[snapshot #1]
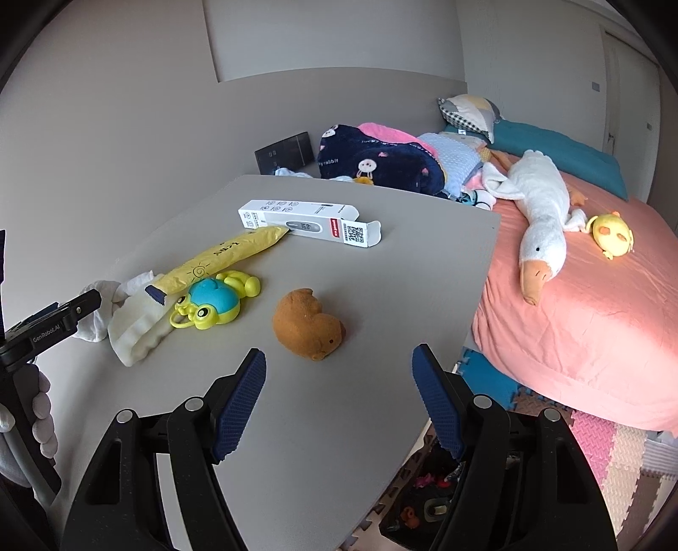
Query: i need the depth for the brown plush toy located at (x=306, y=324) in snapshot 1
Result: 5.8 inches
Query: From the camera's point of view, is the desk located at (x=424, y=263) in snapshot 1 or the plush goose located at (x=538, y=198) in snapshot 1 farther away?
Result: The plush goose
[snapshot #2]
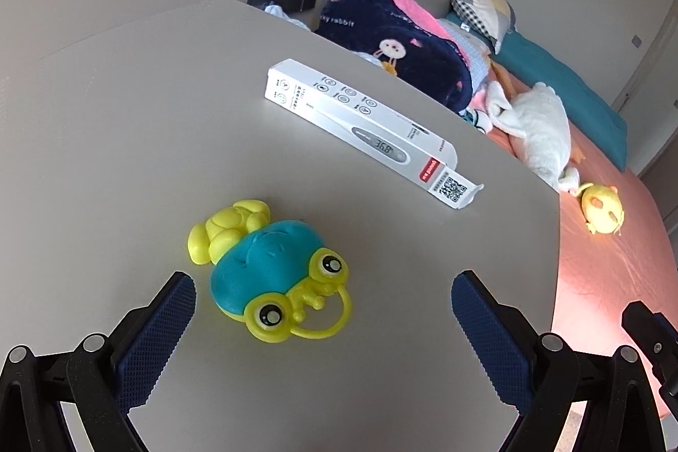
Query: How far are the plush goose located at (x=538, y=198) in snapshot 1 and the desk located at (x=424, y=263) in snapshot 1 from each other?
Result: 29.6 inches
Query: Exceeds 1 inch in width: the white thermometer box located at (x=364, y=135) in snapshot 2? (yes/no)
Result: Yes
